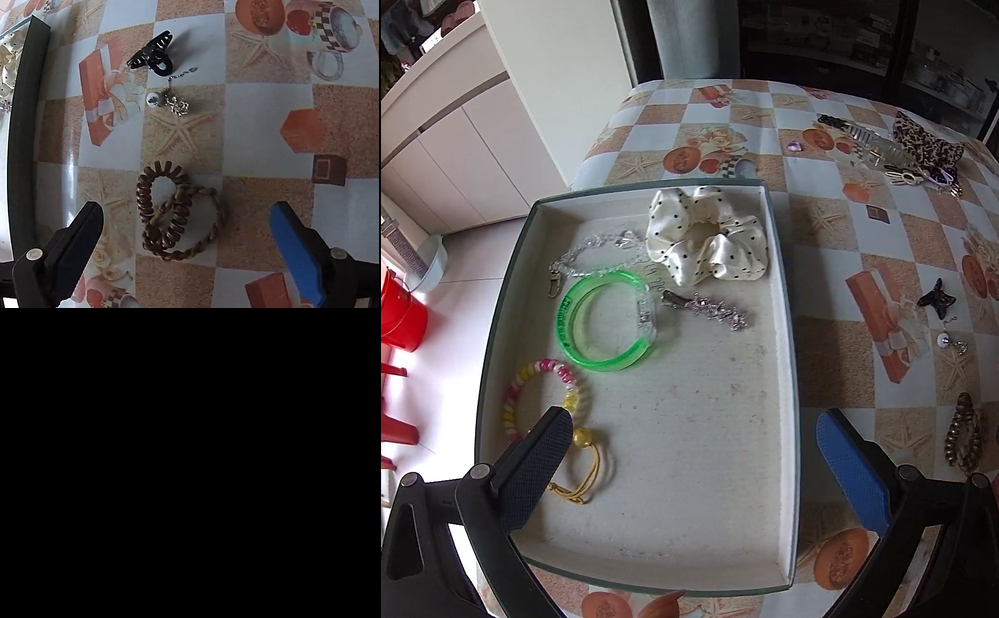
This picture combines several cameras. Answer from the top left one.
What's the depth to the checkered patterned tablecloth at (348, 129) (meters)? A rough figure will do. It's about 0.14 m away.
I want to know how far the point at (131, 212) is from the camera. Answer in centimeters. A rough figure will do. 18 cm.
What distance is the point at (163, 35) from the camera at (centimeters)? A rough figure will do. Roughly 17 cm.
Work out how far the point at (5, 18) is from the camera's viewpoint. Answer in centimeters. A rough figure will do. That's 29 cm.
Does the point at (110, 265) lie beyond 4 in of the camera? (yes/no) yes
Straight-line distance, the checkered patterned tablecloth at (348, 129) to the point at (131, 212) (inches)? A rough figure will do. Around 7 in, point to point.
